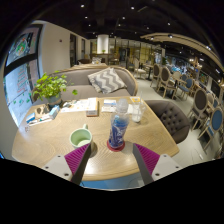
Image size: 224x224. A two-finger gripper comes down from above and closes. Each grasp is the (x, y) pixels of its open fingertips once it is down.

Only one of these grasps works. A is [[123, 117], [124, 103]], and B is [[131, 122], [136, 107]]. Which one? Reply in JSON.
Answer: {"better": "A", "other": "misses"}

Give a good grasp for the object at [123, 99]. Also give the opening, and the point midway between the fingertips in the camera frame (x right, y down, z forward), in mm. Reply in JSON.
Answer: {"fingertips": [[112, 109], [130, 111]], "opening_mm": 54, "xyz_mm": [27, -2, 261]}

